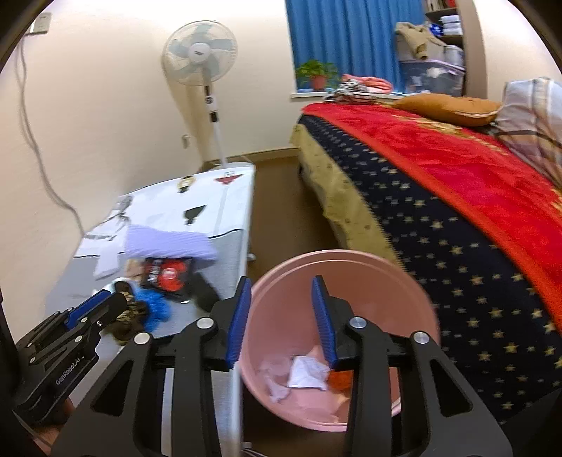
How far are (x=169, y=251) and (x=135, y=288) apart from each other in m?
0.088

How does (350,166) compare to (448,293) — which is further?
(350,166)

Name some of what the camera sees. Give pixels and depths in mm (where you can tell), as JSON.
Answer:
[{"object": "bed", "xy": [457, 211], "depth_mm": 172}, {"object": "grey table", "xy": [232, 253], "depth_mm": 325}, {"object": "standing fan", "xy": [200, 56], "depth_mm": 837}, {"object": "orange scrap", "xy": [339, 380]}, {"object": "pink bin", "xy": [351, 281], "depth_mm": 324}]

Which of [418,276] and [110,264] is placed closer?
[418,276]

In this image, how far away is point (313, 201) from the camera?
114.1 cm

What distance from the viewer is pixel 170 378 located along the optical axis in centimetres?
17.7

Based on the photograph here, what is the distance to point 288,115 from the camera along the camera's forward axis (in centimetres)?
143.9

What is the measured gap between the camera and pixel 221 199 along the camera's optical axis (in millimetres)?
473

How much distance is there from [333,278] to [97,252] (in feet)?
1.707

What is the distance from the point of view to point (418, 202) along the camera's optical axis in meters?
0.230

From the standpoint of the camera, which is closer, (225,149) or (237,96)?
(237,96)

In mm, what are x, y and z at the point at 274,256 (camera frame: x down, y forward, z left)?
(100, 851, 26)

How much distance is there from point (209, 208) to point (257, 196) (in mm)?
800

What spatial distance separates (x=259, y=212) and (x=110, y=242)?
0.771 metres

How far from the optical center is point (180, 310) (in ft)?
0.832

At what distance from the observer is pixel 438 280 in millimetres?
201

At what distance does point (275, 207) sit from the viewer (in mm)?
1129

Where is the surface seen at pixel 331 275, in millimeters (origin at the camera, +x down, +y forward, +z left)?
(69, 328, -79)
